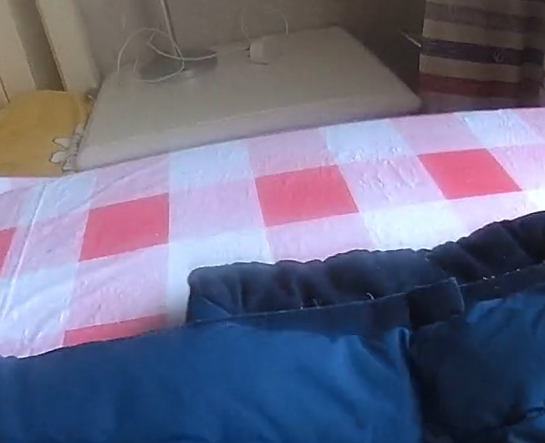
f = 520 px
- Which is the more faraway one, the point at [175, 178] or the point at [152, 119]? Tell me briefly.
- The point at [152, 119] is the more distant one.
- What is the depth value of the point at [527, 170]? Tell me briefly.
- The depth is 328 mm.
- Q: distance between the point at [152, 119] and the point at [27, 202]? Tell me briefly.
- Roughly 436 mm in a straight line.
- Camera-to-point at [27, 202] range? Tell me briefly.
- About 354 mm from the camera.
